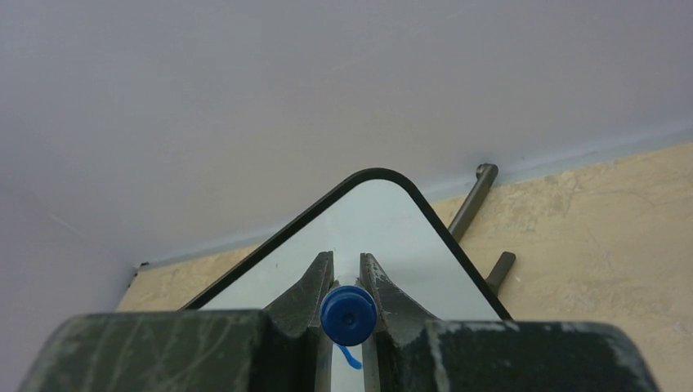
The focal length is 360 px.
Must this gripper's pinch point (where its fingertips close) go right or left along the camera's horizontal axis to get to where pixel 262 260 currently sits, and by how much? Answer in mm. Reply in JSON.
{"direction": "left", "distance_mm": 44}

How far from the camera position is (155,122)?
0.538 metres

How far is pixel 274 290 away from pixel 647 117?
1.600ft

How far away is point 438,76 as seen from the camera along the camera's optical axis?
423 mm

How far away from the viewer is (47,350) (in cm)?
3.2

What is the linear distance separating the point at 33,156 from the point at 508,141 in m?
0.806

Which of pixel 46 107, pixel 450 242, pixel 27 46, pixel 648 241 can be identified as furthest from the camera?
pixel 46 107

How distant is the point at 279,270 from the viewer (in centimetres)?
18.0

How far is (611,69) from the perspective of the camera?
38.9cm

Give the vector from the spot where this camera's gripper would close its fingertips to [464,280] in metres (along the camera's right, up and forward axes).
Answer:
(0.062, -0.017, 0.044)

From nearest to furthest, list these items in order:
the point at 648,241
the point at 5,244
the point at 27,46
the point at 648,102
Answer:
1. the point at 648,241
2. the point at 648,102
3. the point at 27,46
4. the point at 5,244

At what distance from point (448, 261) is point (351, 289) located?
4.46 inches

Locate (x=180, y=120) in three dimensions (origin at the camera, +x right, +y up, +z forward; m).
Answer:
(-0.259, 0.121, 0.529)

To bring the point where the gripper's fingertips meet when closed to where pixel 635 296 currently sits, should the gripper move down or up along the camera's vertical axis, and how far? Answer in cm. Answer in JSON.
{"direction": "down", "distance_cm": 6.3}

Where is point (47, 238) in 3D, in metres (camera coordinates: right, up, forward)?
(-0.655, -0.080, 0.752)

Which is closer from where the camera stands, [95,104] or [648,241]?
[648,241]

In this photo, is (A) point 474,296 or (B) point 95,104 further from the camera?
(B) point 95,104

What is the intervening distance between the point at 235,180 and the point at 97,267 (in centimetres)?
49.1

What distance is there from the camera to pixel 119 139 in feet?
1.890

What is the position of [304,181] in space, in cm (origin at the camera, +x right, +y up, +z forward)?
(-8.0, 3.2, 58.5)

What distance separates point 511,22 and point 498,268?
265mm

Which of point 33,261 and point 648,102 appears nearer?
point 648,102

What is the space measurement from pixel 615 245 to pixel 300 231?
35.6 cm

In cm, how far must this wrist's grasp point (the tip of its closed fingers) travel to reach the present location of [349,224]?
3.6

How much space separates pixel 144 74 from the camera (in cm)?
47.9

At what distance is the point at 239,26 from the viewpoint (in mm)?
413

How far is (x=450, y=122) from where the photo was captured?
0.468 meters
